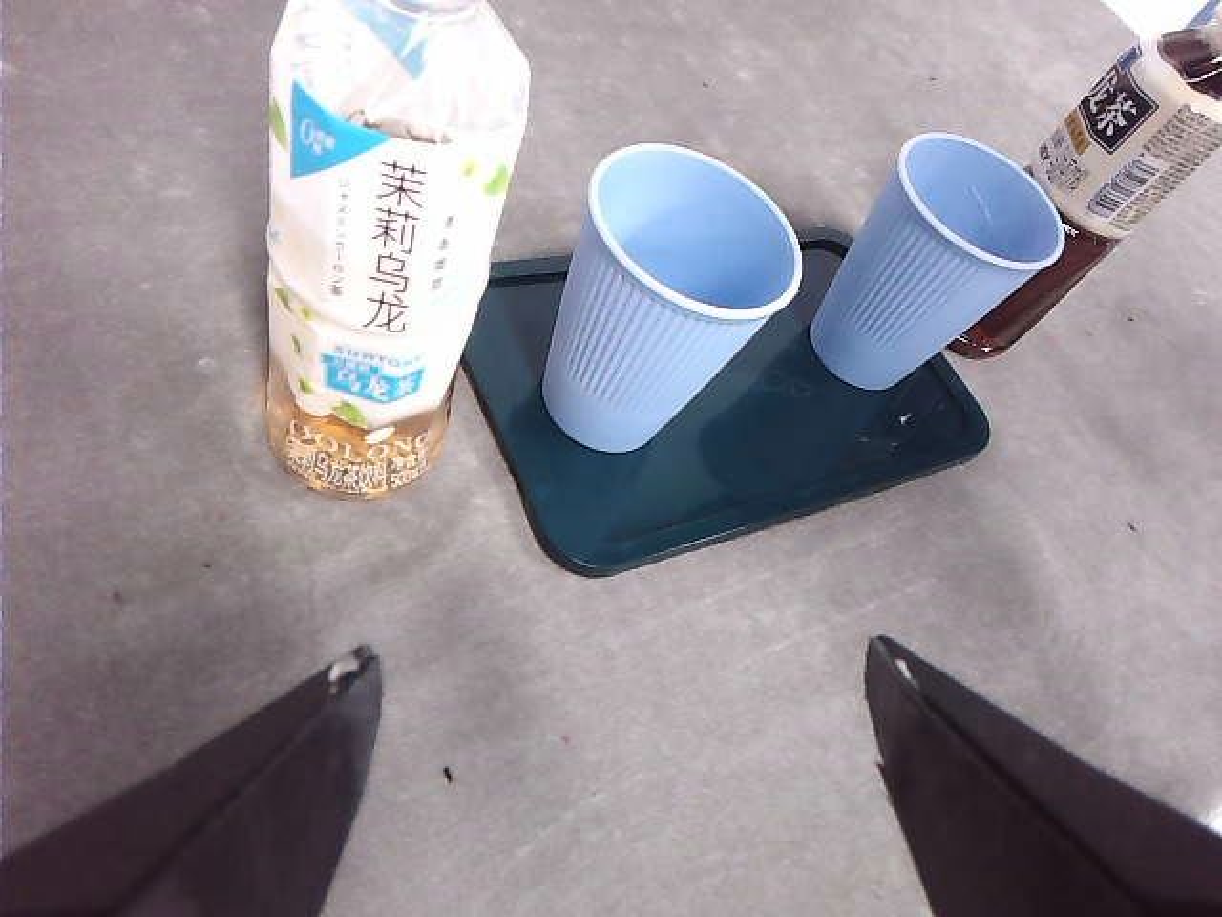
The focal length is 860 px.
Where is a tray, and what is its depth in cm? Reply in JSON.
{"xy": [762, 459], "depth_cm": 40.2}
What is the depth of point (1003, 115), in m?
0.67
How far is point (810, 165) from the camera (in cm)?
55.1
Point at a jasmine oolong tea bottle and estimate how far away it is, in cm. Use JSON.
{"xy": [384, 247], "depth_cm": 22.3}
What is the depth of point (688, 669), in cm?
33.9
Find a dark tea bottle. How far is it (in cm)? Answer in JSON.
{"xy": [1117, 161], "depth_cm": 38.4}
